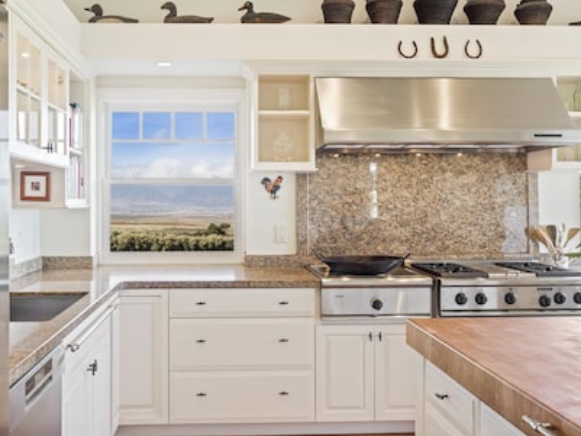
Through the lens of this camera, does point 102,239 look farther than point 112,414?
Yes

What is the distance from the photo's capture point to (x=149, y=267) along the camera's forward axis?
408 centimetres

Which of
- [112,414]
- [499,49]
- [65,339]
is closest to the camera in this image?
[65,339]

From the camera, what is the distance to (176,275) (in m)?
3.62

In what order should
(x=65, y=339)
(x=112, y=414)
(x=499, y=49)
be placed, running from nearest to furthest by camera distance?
(x=65, y=339), (x=112, y=414), (x=499, y=49)

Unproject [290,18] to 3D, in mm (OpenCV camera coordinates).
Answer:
(-2, -1297, 4056)

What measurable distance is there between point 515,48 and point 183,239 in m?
2.41

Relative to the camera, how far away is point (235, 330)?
347 cm

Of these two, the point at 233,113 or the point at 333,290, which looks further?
the point at 233,113

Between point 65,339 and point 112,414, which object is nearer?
point 65,339

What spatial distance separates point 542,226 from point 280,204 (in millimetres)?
1675

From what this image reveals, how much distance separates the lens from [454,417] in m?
1.89

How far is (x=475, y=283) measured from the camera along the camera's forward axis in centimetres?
355

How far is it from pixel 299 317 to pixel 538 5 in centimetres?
240

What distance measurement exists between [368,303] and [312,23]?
1.79 meters

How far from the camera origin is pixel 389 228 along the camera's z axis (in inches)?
166

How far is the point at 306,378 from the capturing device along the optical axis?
139 inches

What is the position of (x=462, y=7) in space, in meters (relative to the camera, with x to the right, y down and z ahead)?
(1.11, -1.36, 4.14)

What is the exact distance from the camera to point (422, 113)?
3.78m

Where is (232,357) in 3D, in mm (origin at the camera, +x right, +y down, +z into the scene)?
(-322, 765, 3481)

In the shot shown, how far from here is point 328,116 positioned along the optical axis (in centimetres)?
369

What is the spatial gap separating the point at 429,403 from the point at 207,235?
243cm

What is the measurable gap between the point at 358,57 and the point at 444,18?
0.61 metres
